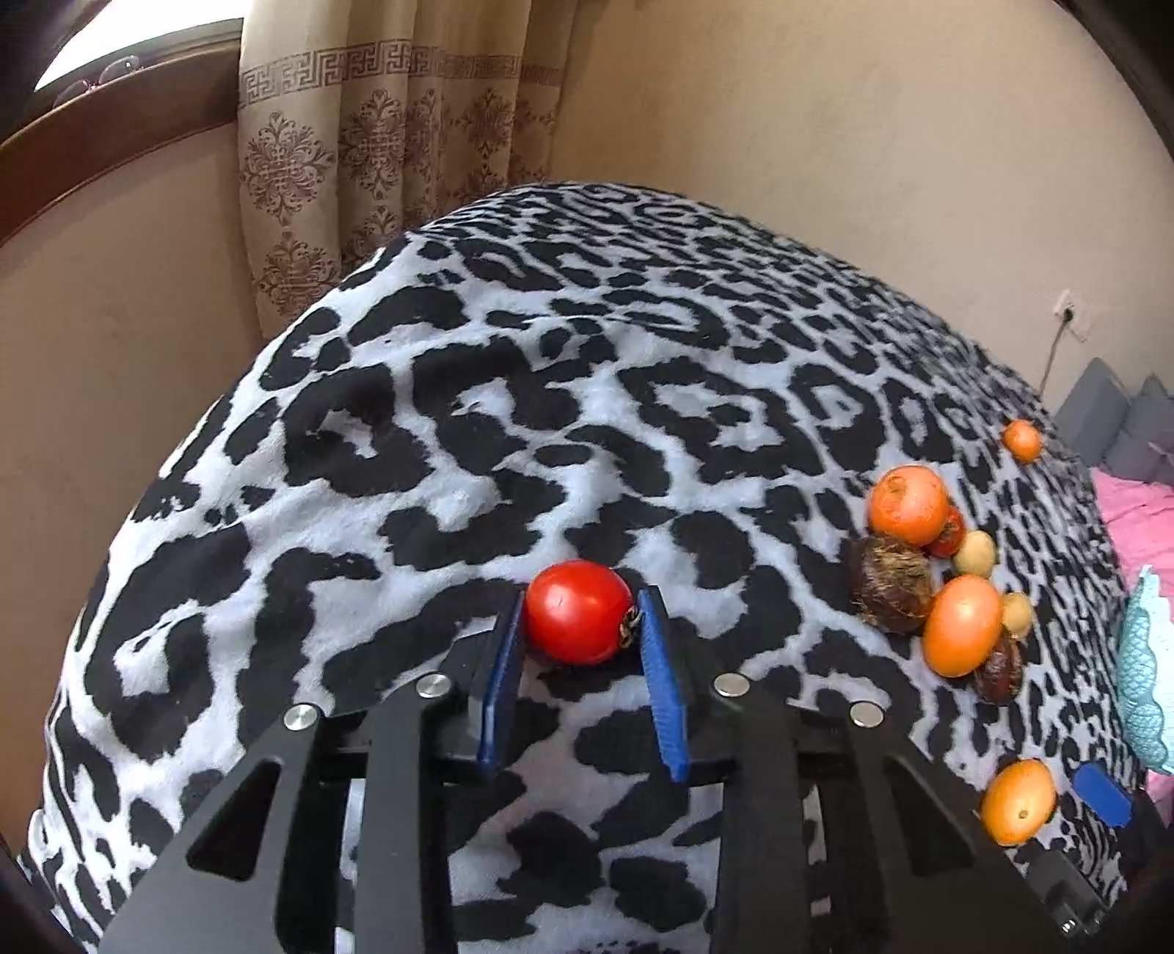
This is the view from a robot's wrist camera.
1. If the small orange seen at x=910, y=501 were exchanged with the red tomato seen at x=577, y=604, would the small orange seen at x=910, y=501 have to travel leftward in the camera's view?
yes
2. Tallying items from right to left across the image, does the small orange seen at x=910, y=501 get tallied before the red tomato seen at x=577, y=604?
yes
